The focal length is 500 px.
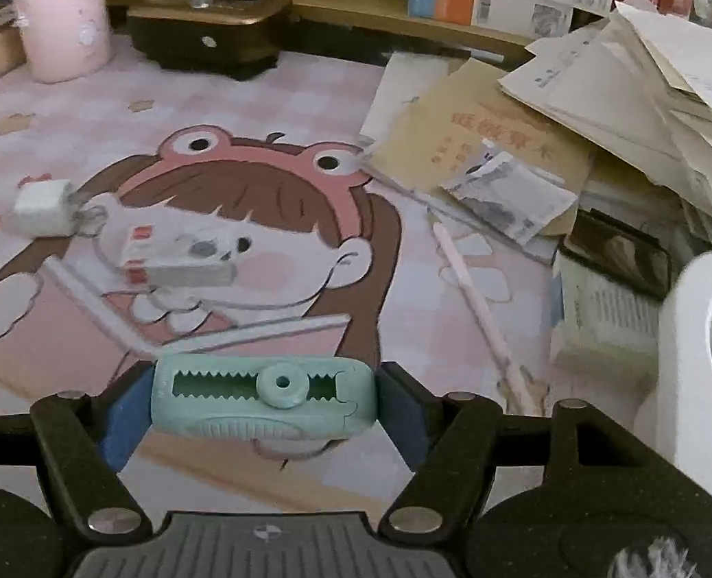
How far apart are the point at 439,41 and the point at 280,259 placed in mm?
272

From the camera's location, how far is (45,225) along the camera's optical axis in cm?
24.2

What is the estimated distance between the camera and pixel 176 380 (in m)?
0.13

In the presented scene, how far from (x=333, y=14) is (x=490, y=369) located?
1.132 ft

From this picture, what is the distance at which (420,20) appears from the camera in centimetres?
40.0

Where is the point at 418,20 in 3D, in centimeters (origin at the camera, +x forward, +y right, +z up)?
(40.0, 6.2, 22.9)

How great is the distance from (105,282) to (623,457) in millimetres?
236

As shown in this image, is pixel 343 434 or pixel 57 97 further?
pixel 57 97

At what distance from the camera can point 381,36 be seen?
1.476 ft

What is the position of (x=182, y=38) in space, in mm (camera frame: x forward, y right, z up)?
(366, -137, 205)

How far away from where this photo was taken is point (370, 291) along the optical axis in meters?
0.25

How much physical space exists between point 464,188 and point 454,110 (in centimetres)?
8.5

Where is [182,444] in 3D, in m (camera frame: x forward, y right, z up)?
(0.186, -0.066, -0.062)

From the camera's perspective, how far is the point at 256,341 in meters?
0.22

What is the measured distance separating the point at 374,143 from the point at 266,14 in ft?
0.51

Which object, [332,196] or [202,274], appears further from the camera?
[332,196]

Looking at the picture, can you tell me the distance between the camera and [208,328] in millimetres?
224

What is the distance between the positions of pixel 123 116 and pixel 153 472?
275 mm

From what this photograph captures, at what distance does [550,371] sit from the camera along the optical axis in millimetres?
222

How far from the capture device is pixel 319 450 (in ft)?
0.63

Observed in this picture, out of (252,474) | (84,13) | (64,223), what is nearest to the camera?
(252,474)

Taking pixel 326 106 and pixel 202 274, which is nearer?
pixel 202 274

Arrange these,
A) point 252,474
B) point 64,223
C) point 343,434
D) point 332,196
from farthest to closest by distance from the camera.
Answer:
point 332,196
point 64,223
point 252,474
point 343,434
